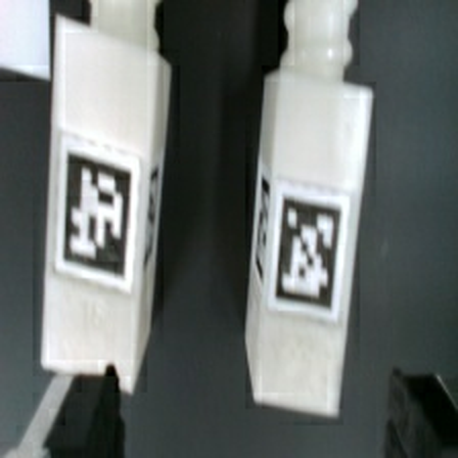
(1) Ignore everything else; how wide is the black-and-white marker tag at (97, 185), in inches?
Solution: 0.9 in
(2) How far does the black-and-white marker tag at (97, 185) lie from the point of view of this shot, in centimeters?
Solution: 10.0 cm
